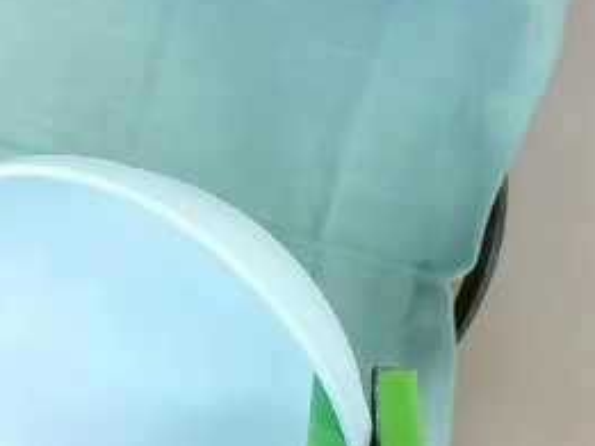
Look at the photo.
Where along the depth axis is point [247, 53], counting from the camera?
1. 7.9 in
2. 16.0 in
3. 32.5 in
2
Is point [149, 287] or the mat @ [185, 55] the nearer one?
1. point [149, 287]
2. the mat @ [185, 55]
1
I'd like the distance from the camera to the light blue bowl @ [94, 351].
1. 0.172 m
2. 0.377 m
1
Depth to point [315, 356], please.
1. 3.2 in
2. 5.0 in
2
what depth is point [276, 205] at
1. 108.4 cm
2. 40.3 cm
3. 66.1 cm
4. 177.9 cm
2
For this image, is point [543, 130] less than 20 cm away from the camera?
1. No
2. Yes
1
